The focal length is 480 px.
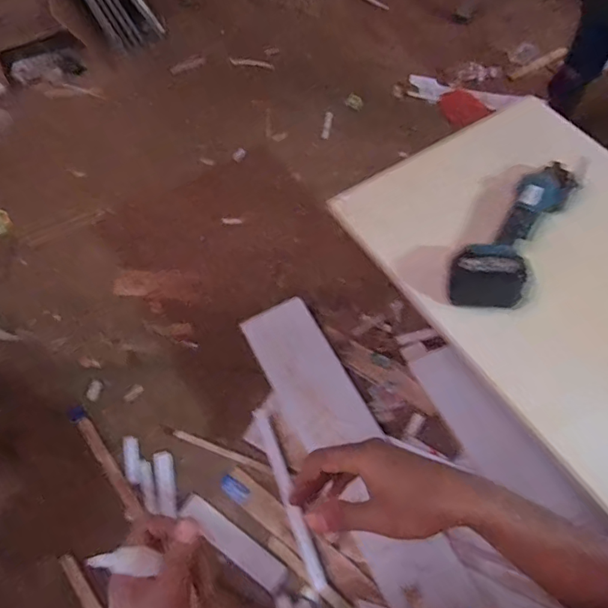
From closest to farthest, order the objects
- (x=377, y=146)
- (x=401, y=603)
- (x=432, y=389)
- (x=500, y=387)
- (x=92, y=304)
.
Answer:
(x=500, y=387) < (x=401, y=603) < (x=432, y=389) < (x=92, y=304) < (x=377, y=146)

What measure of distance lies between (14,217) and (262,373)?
124.1 cm

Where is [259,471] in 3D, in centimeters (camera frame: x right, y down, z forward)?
(-12.9, 48.0, 137.7)

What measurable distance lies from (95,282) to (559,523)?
1729 mm

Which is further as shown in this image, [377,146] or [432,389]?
[377,146]

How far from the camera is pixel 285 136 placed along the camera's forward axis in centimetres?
223.0

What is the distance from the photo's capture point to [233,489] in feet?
4.45

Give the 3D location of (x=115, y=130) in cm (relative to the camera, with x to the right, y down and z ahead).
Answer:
(-87.9, -80.8, 222.5)

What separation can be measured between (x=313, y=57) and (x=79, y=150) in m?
1.15

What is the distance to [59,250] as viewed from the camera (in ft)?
5.90

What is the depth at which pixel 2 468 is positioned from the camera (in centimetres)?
143.1

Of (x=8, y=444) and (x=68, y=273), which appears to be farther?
(x=68, y=273)

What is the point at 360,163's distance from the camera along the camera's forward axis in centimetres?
224.4

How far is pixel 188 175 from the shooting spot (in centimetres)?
199.9

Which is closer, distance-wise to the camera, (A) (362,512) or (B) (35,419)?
(A) (362,512)

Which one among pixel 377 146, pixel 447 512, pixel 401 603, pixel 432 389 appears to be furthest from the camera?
pixel 377 146

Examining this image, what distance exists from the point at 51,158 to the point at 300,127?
1.12 metres

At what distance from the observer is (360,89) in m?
2.18

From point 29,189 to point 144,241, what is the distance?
0.61 metres

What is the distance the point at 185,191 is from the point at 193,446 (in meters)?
1.00

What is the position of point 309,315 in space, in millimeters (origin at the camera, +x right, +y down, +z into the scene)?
(17, 37, 1513)

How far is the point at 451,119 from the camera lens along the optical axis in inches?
85.40

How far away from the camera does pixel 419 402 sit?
1457 millimetres
